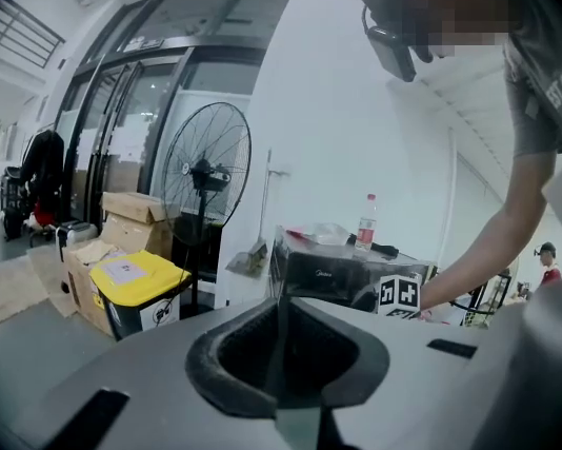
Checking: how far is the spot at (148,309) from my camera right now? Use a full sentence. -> From where the picture was taken, the spot at (148,309) is about 0.51 metres away.
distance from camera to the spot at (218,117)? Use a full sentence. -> By my estimate, the spot at (218,117) is 1.29 metres from the camera.
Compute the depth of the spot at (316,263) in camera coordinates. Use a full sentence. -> From where the picture was taken, the spot at (316,263) is about 0.42 metres away.
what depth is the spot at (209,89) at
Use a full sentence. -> By my estimate, the spot at (209,89) is 1.29 metres from the camera.
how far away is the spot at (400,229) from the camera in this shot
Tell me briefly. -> The depth of the spot at (400,229) is 1.28 metres.
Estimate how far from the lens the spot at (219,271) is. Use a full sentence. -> The photo places the spot at (219,271) at a depth of 1.14 metres.
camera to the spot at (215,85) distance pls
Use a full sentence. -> Relative to the camera, the spot at (215,85) sits at a depth of 1.29 metres.
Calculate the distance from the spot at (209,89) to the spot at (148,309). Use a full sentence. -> The real-world distance between the spot at (209,89) and the spot at (148,309) is approximately 1.97 metres.
